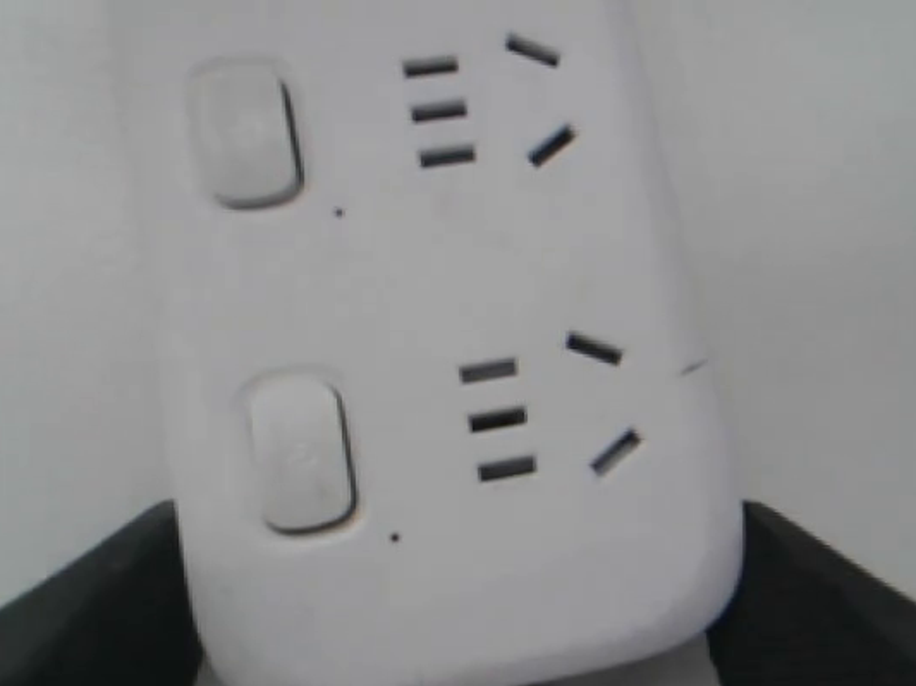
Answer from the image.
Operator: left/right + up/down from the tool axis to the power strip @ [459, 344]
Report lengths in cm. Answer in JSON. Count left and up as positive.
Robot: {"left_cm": 0.1, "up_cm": 3.8}
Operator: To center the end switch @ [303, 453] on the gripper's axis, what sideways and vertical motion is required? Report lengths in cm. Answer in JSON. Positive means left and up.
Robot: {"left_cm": 2.0, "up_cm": 2.7}
